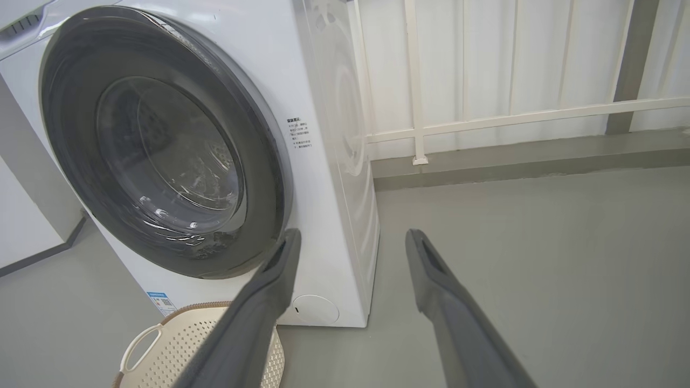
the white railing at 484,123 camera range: 1.070 m
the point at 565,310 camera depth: 0.535 m
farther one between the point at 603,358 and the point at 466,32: The point at 466,32
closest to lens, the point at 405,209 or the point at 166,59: The point at 166,59
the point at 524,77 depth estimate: 1.008 m
